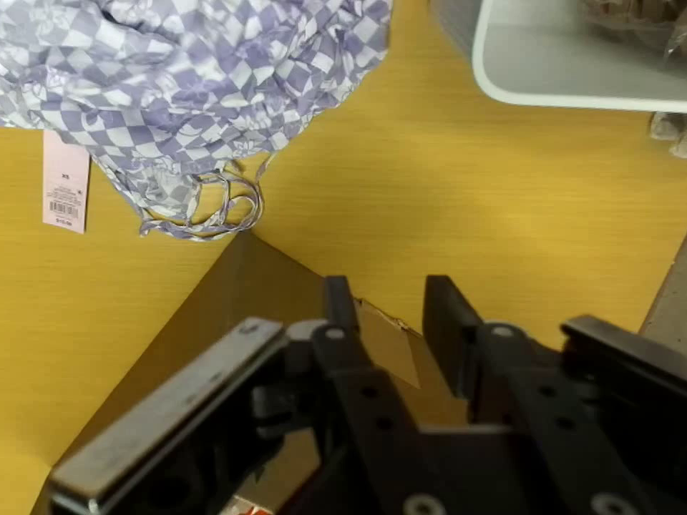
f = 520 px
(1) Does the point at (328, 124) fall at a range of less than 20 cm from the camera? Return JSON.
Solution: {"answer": false}
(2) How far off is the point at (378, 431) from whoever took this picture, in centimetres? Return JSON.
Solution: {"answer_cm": 8.7}
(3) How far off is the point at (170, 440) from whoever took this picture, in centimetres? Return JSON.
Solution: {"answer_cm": 9.1}
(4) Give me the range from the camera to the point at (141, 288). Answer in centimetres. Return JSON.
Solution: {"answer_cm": 50.6}
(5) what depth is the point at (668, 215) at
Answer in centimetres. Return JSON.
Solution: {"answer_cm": 48.8}
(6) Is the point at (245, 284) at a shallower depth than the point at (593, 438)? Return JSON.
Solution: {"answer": false}
